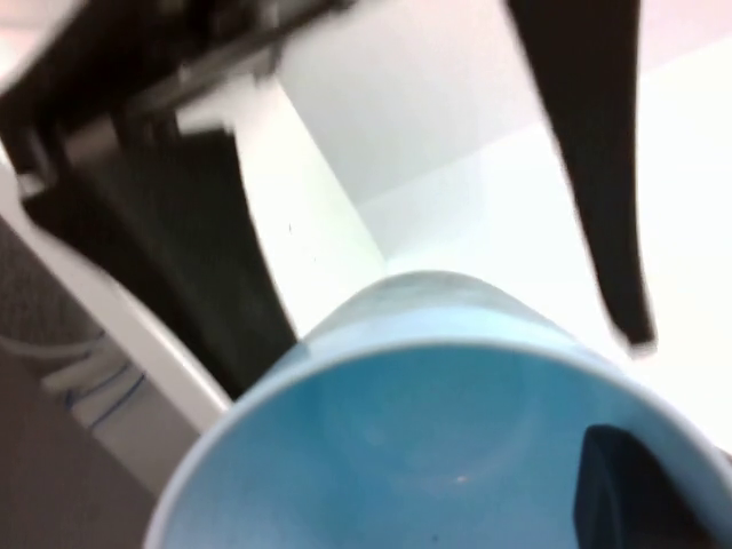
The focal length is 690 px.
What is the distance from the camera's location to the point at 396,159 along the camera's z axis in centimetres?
90.4

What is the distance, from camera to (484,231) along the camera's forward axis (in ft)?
2.790

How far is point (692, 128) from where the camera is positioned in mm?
795

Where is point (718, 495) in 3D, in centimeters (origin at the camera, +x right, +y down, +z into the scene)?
(4.7, 2.8, 9.1)

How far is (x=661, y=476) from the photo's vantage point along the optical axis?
94 mm

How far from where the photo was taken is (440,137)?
882 mm

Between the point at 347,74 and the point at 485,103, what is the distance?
6.89 inches

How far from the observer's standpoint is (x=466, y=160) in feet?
2.902

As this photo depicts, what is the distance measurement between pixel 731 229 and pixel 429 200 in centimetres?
34.4

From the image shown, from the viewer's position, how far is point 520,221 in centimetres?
83.4

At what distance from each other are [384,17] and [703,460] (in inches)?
31.30

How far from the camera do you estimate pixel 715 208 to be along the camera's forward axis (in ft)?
2.530

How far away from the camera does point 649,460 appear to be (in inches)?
3.88

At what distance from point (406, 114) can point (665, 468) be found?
81.4 cm

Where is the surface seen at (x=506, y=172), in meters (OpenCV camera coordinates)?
(0.185, -0.137, 0.858)

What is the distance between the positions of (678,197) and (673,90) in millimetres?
128

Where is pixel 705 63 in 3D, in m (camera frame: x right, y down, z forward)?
(0.400, -0.252, 0.801)
